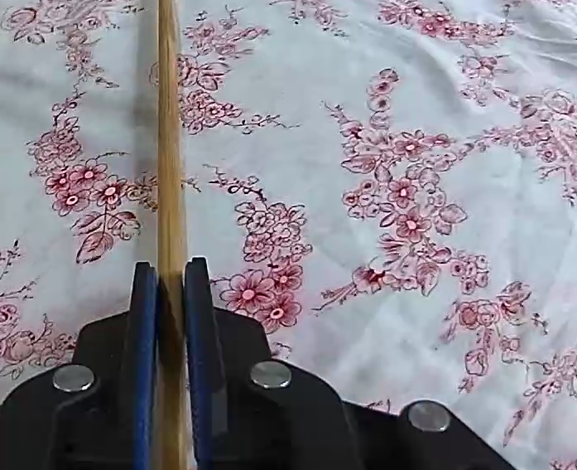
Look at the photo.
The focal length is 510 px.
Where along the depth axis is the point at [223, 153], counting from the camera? 0.159 m
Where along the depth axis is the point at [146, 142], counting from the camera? 0.159 m
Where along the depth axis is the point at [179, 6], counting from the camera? 0.200 m
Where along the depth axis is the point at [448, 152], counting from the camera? 0.170 m
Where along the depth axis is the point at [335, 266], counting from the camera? 0.142 m
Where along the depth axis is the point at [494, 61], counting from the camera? 0.204 m
